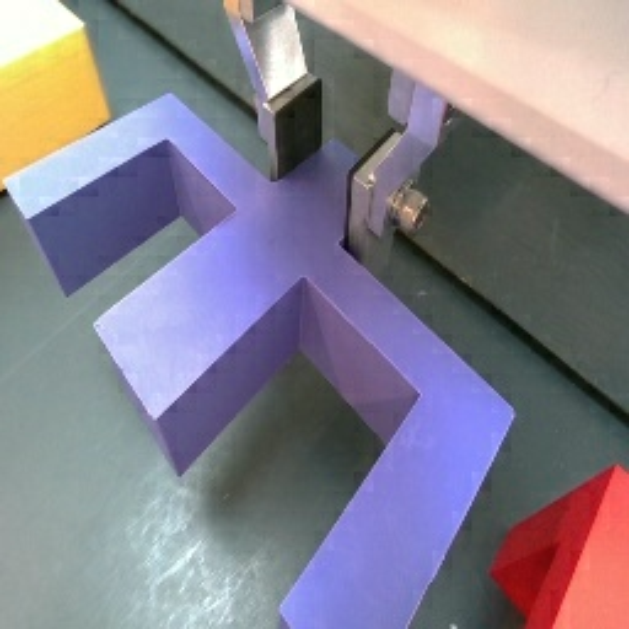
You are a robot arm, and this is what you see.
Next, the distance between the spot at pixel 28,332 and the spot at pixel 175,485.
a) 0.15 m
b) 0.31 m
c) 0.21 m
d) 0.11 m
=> d) 0.11 m
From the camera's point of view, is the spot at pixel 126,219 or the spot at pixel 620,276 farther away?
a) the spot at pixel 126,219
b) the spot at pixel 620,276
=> b) the spot at pixel 620,276
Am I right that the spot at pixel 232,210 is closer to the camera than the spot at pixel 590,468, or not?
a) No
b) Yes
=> b) Yes
